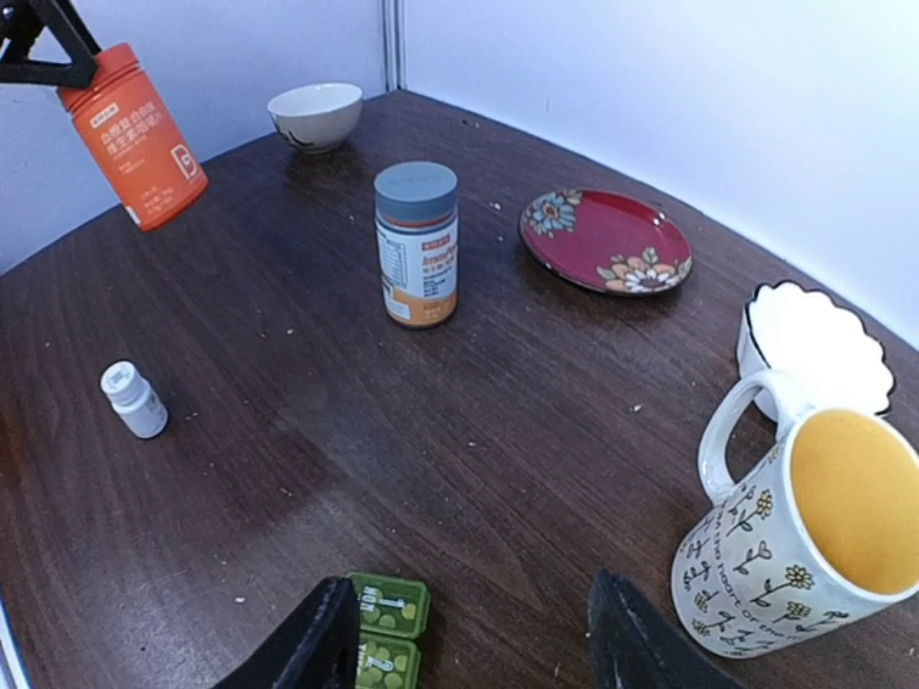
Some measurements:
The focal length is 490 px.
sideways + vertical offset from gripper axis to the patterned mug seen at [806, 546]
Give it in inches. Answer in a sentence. Shift 4.4 in to the right and 1.0 in down.
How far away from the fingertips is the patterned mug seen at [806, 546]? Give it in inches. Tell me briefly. 4.6 in away.
